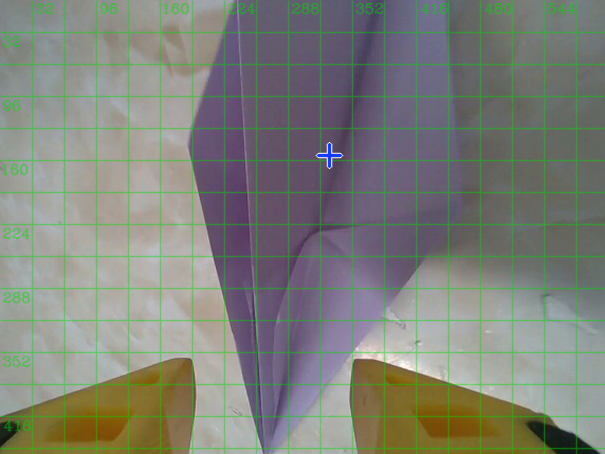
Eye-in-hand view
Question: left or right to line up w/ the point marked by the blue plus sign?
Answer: right

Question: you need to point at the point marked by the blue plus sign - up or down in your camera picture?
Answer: up

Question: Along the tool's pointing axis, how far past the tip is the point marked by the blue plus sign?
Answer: 6.9 cm

